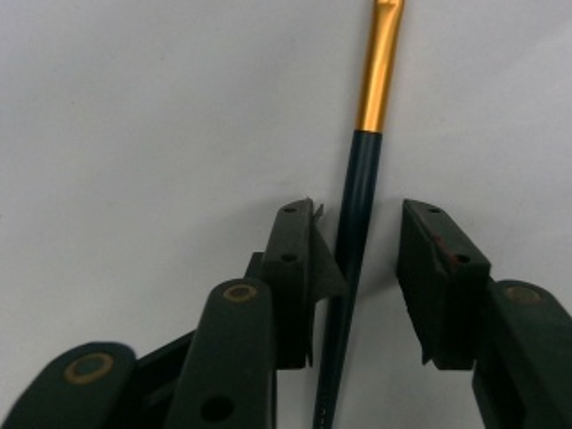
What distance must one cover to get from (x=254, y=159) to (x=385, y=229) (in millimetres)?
41

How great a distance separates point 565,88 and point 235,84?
0.086 meters

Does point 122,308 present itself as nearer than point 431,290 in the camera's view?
No

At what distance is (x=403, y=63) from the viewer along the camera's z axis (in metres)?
0.099

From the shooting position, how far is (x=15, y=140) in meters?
0.117

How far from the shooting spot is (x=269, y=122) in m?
0.106

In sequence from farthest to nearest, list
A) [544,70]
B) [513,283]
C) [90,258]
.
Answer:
[90,258] → [544,70] → [513,283]

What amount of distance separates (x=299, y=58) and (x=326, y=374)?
3.51 inches

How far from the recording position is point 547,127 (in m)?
0.095

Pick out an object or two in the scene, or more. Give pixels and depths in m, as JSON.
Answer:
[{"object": "thin brush", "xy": [358, 206], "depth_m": 0.103}]

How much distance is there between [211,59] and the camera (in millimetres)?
105

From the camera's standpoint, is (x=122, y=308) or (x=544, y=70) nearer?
(x=544, y=70)

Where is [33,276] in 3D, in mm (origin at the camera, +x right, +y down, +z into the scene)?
(-75, 18, 122)

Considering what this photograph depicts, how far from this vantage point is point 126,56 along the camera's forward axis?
109mm

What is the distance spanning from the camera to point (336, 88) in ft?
0.335

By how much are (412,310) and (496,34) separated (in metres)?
0.073

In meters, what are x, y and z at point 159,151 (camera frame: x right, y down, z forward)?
(-0.035, -0.018, 0.111)

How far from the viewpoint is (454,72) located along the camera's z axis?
9.7 cm
